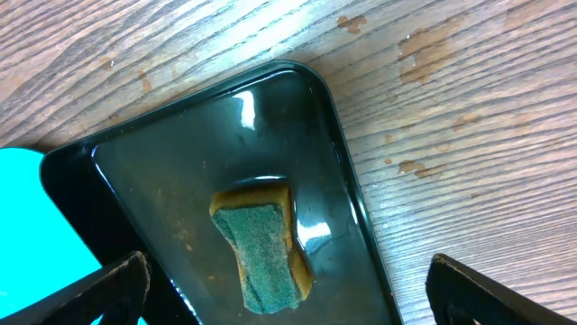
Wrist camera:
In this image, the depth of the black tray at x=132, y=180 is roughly 22cm.
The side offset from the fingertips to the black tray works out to 12cm left.
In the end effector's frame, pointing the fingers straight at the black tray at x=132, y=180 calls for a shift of 12cm left and 3cm down.
